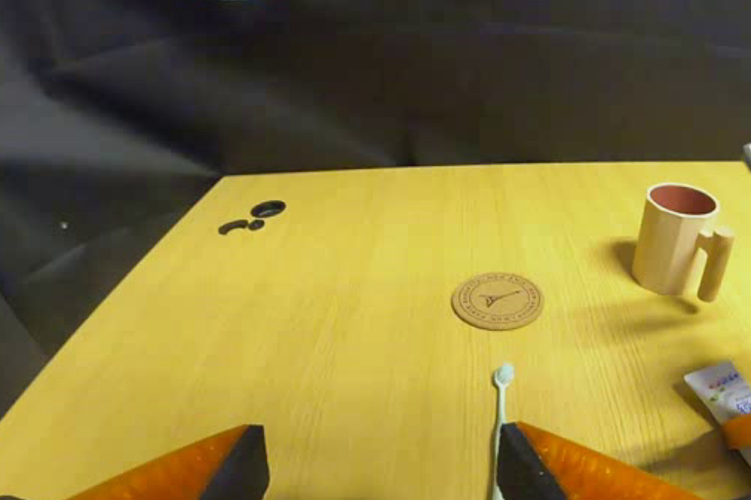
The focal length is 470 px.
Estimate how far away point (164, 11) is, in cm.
56.3
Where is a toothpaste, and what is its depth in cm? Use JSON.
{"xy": [717, 385], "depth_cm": 28.5}
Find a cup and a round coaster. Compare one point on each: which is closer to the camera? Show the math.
Cup: at (684, 236), depth ≈ 38.0 cm
Round coaster: at (499, 298), depth ≈ 44.4 cm
Compare the depths: 38.0 < 44.4
Answer: cup
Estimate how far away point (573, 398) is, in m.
0.322
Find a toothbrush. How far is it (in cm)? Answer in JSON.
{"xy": [506, 373], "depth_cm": 35.5}
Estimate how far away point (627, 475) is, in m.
0.100
